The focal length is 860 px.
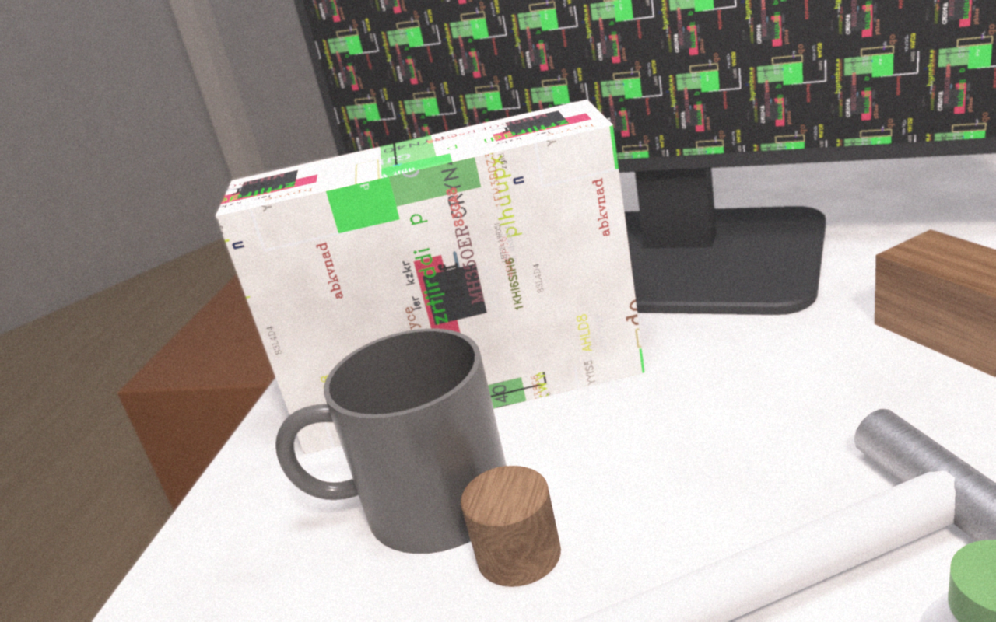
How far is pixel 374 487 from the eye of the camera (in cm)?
44.0

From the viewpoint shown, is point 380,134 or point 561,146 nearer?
point 561,146

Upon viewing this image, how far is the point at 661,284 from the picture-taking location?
643mm

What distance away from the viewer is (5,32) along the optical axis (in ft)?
9.57

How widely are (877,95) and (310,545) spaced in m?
0.46

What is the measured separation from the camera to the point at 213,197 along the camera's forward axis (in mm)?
3538

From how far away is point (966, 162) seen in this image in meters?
0.76

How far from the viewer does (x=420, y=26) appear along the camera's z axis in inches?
26.18

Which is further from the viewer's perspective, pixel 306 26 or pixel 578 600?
pixel 306 26

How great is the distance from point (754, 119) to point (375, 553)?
394mm

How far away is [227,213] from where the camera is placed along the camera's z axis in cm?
47.6

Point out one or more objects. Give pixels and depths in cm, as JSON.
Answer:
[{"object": "monitor", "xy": [678, 107], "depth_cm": 62.5}, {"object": "box", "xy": [446, 256], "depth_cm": 50.6}]

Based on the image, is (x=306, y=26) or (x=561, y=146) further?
(x=306, y=26)

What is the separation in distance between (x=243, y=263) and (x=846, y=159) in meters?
0.41

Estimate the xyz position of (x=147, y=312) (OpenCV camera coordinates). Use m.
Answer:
(-1.253, 0.004, 3.059)

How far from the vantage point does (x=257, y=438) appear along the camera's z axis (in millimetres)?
582

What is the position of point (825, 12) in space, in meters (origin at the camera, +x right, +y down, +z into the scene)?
(0.214, -0.195, 0.559)

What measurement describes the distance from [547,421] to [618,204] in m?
0.14
